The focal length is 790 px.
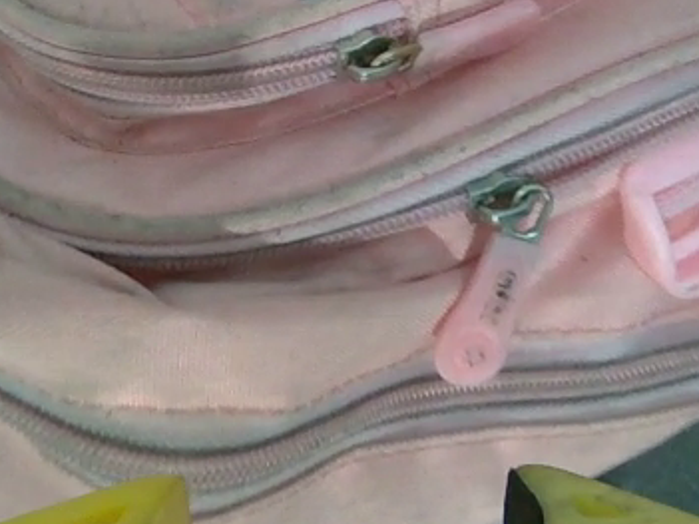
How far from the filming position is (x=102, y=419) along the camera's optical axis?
0.472ft

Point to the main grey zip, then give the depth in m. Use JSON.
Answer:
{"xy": [365, 429], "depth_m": 0.159}

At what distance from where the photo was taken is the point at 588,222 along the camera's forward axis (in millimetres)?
157

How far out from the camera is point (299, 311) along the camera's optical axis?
14.3cm

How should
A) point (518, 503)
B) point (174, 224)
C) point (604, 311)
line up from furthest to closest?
1. point (604, 311)
2. point (174, 224)
3. point (518, 503)

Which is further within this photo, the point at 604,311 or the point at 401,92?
the point at 604,311

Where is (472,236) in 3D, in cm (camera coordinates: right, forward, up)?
(2.3, 14.9, 0.5)

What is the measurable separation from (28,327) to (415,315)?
0.070m

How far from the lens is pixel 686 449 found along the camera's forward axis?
0.948ft

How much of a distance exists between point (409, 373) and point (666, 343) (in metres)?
0.062

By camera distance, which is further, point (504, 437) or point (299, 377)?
point (504, 437)

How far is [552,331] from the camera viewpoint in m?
0.166

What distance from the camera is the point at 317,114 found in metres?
0.145

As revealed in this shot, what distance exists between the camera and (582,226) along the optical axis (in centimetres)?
15.7

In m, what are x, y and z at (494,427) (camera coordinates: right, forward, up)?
(0.031, 0.171, -0.035)

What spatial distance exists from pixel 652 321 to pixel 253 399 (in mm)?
89

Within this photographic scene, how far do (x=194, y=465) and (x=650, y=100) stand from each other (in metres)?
0.109

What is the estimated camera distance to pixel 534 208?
0.144m
